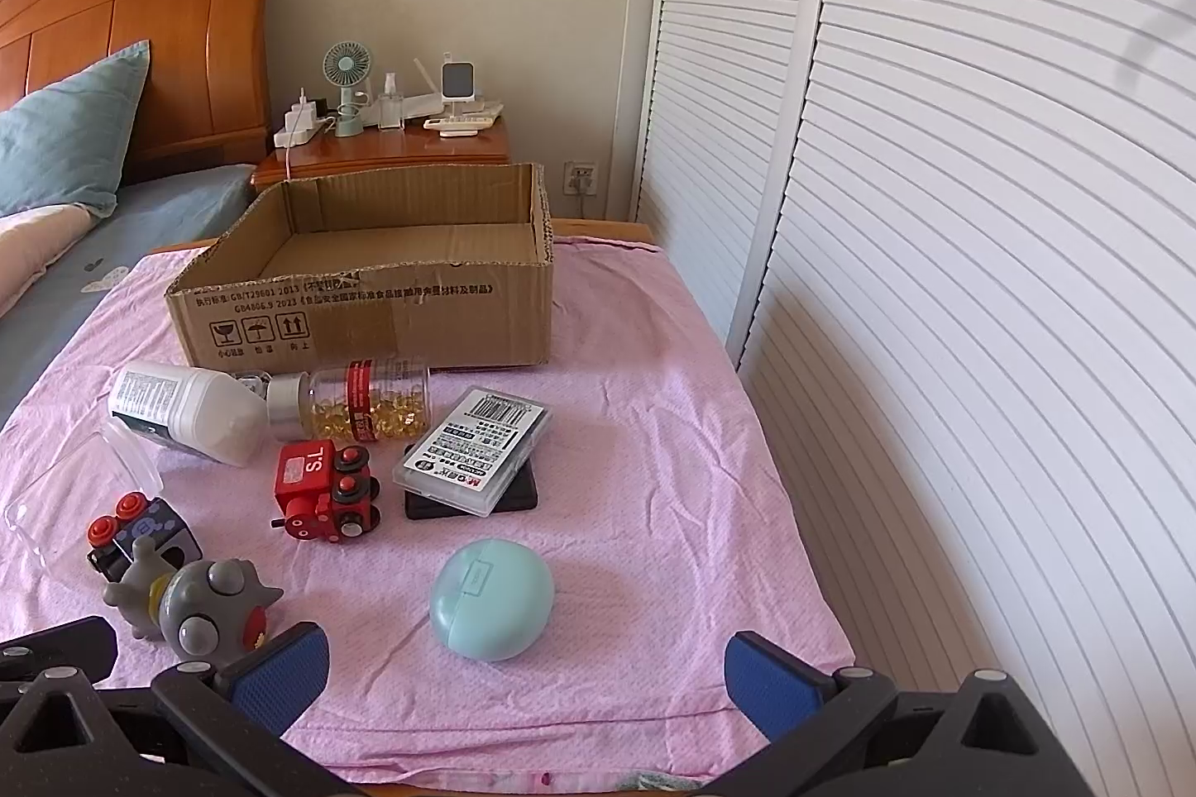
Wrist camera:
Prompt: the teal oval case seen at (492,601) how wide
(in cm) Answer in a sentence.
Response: Side to side, the width of the teal oval case seen at (492,601) is about 5.3 cm.

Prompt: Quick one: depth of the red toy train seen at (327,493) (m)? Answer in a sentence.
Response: From the viewpoint of this photo, the red toy train seen at (327,493) is 0.290 m away.

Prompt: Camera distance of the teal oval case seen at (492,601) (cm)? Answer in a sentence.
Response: Measured from the camera, the teal oval case seen at (492,601) is 25.4 cm away.

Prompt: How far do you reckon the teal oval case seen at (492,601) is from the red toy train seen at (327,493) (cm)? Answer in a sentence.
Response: The 3D distance between the teal oval case seen at (492,601) and the red toy train seen at (327,493) comes to 10.1 cm.

